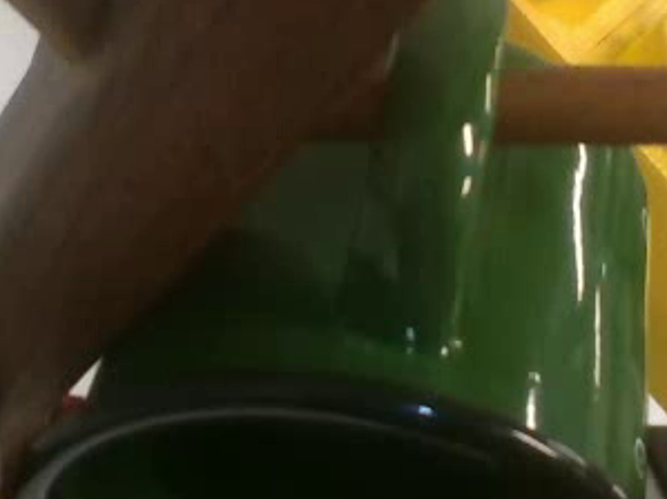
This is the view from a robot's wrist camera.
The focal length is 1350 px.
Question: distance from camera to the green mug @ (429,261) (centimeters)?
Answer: 14 cm

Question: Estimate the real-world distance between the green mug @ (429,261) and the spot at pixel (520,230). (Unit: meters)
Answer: 0.02 m

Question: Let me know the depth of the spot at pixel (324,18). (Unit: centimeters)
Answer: 13 cm

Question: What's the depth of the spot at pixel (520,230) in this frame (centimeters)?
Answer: 15 cm

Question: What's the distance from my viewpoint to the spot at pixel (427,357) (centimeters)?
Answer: 14 cm

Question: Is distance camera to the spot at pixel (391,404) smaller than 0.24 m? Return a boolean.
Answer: true

